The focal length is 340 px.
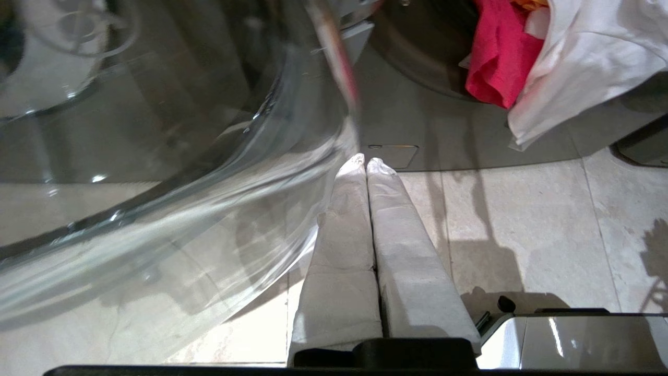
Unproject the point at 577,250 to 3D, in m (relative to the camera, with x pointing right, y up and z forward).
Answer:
(0.510, -0.121, 0.708)

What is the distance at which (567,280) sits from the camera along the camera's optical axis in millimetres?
686

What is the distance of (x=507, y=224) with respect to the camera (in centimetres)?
71.5

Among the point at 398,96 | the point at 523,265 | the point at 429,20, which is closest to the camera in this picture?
the point at 429,20

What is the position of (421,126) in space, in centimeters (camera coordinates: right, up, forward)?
(13.9, 10.6, 54.3)

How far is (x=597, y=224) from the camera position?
732 millimetres

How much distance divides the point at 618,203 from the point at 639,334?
42.9cm

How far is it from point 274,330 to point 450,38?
539 millimetres

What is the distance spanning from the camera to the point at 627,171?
783 mm

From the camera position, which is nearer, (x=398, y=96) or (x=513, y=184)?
(x=398, y=96)

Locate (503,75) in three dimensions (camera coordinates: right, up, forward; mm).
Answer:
(204, 142, 408)

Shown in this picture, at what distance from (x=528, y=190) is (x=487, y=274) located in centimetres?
21.7

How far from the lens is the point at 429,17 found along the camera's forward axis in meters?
0.374

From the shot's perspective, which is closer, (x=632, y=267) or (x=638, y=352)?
(x=638, y=352)

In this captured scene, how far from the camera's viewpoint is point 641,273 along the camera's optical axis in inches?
27.70

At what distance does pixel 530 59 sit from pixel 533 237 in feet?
1.415

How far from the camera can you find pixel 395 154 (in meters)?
0.643

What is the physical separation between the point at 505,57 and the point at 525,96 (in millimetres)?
76

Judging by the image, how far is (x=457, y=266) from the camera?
0.677 metres

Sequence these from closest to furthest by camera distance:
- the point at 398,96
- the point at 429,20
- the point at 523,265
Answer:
the point at 429,20 < the point at 398,96 < the point at 523,265

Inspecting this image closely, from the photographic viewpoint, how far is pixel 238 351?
1.949 feet

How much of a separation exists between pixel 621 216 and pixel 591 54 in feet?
1.688

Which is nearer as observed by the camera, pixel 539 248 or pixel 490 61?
pixel 490 61
